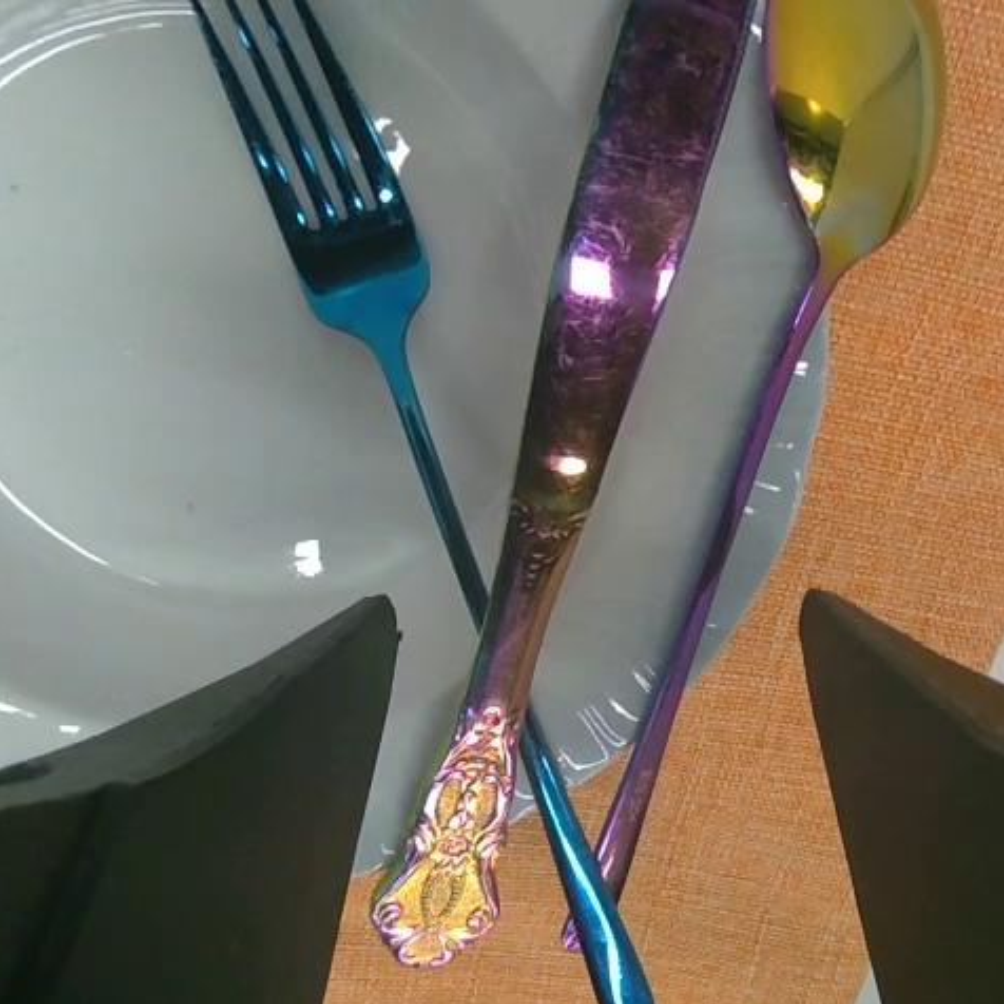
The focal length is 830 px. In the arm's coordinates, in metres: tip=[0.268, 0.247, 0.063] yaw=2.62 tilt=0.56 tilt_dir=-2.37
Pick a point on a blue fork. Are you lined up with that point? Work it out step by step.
Blue fork: at (355, 247)
Going straight down, the gripper lands at: (591, 601)
Gap right in the picture ≈ -0.039 m
Gap up in the picture ≈ 0.063 m
Picture right, in the arm's axes = (cos(yaw), sin(yaw)) = (cos(2.62), sin(2.62)) = (-0.867, 0.498)
Picture up, in the arm's axes = (-sin(yaw), cos(yaw)) = (-0.498, -0.867)
Move = gap right × picture right + gap up × picture up = -0.039 × (-0.867, 0.498) + 0.063 × (-0.498, -0.867) = (0.002, -0.074) m
New position = tip + move = (0.268, 0.247) + (0.002, -0.074) = (0.270, 0.173) m
Length of the move = √(0.002² + (-0.074)²) = 0.074 m
Lined up (within 0.02 m)? 0.074 ≥ 0.02, so no
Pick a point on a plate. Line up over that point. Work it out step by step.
Plate: at (171, 473)
Going straight down, the gripper lands at: (591, 601)
Gap right in the picture ≈ -0.080 m
Gap up in the picture ≈ 0.021 m
Picture right, in the arm's axes = (cos(yaw), sin(yaw)) = (cos(2.62), sin(2.62)) = (-0.867, 0.498)
Picture up, in the arm's axes = (-sin(yaw), cos(yaw)) = (-0.498, -0.867)
Move = gap right × picture right + gap up × picture up = -0.080 × (-0.867, 0.498) + 0.021 × (-0.498, -0.867) = (0.059, -0.058) m
New position = tip + move = (0.268, 0.247) + (0.059, -0.058) = (0.327, 0.189) m
Length of the move = √(0.059² + (-0.058)²) = 0.083 m
Lined up before the move (within 0.02 m)? 0.083 ≥ 0.02, so no
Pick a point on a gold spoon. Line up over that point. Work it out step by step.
Gold spoon: at (851, 64)
Going straight down, the gripper lands at: (591, 601)
Gap right in the picture ≈ 0.040 m
Gap up in the picture ≈ 0.090 m
Picture right, in the arm's axes = (cos(yaw), sin(yaw)) = (cos(2.62), sin(2.62)) = (-0.867, 0.498)
Picture up, in the arm's axes = (-sin(yaw), cos(yaw)) = (-0.498, -0.867)
Move = gap right × picture right + gap up × picture up = 0.040 × (-0.867, 0.498) + 0.090 × (-0.498, -0.867) = (-0.080, -0.058) m
New position = tip + move = (0.268, 0.247) + (-0.080, -0.058) = (0.188, 0.189) m
Length of the move = √((-0.080)² + (-0.058)²) = 0.099 m
Lined up before the move (within 0.02 m)? 0.099 ≥ 0.02, so no
